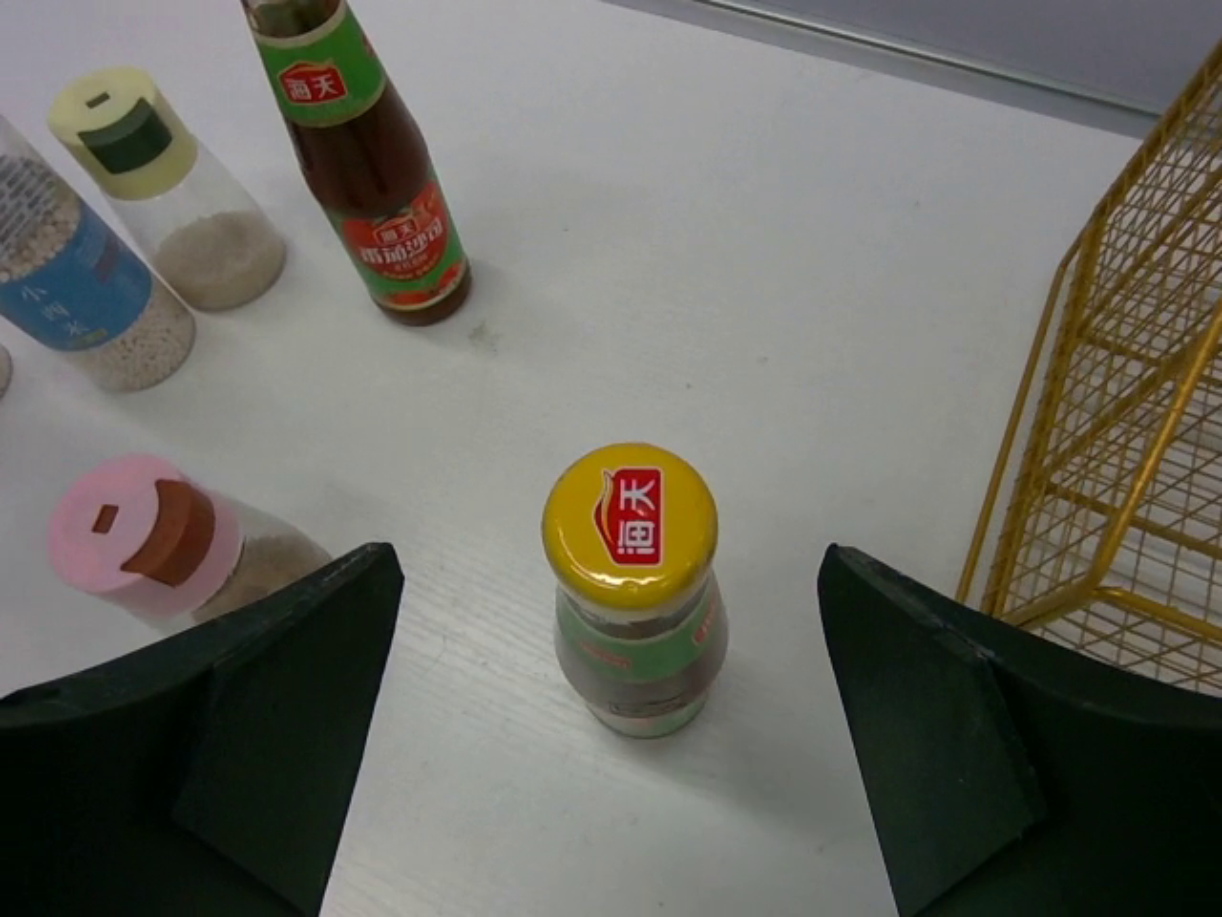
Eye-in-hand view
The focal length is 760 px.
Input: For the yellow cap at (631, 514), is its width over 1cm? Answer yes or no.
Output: yes
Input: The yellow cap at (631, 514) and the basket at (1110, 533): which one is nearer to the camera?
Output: That would be the yellow cap.
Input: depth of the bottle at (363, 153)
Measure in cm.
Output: 28.9cm from the camera.
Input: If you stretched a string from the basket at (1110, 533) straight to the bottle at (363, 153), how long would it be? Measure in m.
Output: Just about 0.279m.
